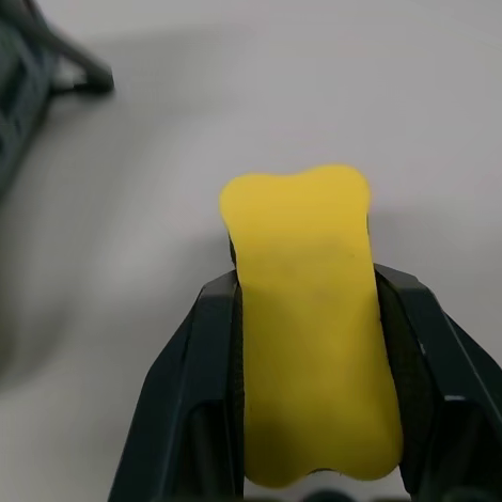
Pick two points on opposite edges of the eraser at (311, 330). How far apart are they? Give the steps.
Real span ≈ 6.5 cm
Opposite edges: (296, 174), (326, 469)
Apparent span = √((326 − 296)² + (469 − 174)²) = 297 px
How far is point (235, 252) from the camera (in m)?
0.096
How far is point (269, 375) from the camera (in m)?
0.081
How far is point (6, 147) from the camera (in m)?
0.167
